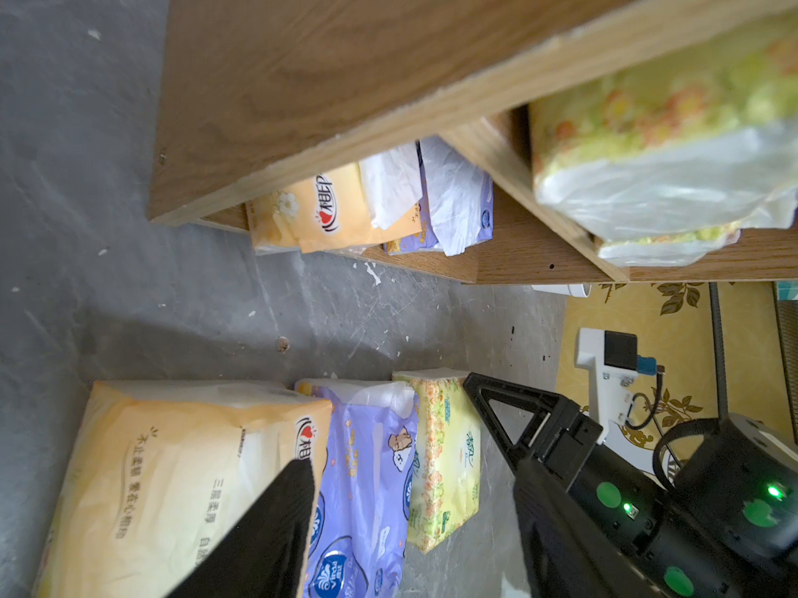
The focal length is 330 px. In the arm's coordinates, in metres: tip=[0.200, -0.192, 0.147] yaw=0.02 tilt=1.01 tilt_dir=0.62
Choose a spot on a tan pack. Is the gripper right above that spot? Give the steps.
Tan pack: pixel (310, 212)
Where the gripper would land: (245, 413)
Offset right in the image ≈ 0.021 m
Offset up in the image ≈ 0.087 m
Image right, in the arm's axes = (cos(yaw), sin(yaw)) = (cos(0.02), sin(0.02)) = (1.000, 0.020)
Image up, in the arm's axes = (-sin(yaw), cos(yaw)) = (-0.020, 1.000)
Move = offset right * image right + offset up * image up = 0.021 * (1.000, 0.020) + 0.087 * (-0.020, 1.000) = (0.019, 0.087) m
New position = tip + move = (0.200, -0.192) + (0.019, 0.087) = (0.219, -0.105) m
Length of the move = sqrt(0.019^2 + 0.087^2) = 0.089 m
Lined up (within 0.02 m)? 0.089 >= 0.02, so no
